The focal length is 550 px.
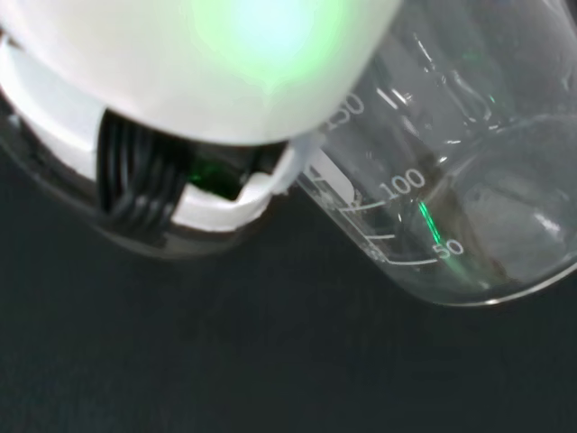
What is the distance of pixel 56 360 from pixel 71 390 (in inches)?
0.66

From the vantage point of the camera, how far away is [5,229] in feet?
0.967

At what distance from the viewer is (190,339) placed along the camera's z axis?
27.8 cm

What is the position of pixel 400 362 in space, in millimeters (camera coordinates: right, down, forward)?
(54, 71, 272)

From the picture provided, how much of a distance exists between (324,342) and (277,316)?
27 millimetres

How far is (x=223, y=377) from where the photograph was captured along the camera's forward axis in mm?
272

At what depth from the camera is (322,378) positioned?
0.271 meters

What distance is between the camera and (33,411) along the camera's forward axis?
0.269 m

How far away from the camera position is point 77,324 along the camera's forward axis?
0.281 m

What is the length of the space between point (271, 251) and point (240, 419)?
0.084 meters

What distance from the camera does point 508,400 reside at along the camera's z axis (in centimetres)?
26.7

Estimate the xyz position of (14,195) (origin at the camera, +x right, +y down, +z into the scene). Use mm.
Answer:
(-149, -12, 300)

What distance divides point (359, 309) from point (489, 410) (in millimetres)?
76

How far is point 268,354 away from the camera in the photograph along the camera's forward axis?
0.902ft

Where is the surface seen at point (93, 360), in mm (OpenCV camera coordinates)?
(-98, 71, 276)

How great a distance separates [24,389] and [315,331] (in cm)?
14.5

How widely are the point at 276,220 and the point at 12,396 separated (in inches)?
6.14

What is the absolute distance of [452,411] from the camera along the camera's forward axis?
266 mm
